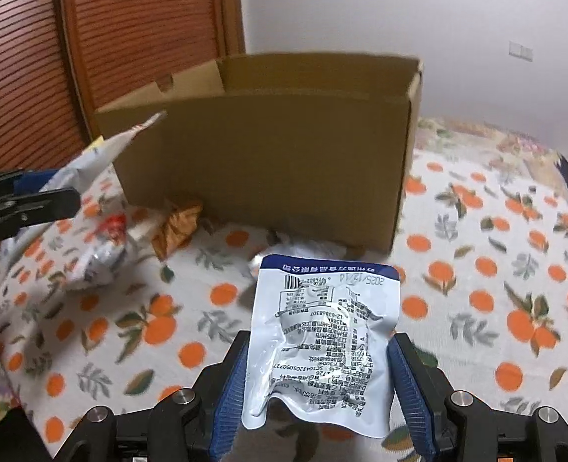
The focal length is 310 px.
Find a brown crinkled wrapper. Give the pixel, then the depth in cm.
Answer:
(180, 222), 26.6 cm

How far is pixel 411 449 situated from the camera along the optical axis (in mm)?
118

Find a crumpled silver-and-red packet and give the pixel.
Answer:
[100,252]

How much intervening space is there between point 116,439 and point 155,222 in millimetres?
245

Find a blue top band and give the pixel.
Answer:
[324, 265]

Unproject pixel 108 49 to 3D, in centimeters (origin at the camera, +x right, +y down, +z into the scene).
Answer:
(-56.5, -57.5, 72.1)

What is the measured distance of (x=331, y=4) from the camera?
1.62 meters

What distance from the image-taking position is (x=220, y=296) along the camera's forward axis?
0.714 feet

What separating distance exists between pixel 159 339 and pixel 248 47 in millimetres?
2405

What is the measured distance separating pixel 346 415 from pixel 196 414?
0.05m

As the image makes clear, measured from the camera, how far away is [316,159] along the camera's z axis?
7.99 inches

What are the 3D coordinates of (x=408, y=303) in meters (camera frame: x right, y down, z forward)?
(0.084, 0.049, 0.192)

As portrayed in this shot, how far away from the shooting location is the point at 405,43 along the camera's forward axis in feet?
5.26

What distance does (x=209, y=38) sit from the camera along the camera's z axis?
1.10m

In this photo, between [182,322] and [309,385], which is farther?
[182,322]

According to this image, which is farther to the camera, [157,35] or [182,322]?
[157,35]

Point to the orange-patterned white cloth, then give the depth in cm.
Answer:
(479,277), 19.9 cm

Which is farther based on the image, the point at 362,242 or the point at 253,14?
the point at 253,14

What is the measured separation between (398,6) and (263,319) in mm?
2100

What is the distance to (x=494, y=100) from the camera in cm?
154.4

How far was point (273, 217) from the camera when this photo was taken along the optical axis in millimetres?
257
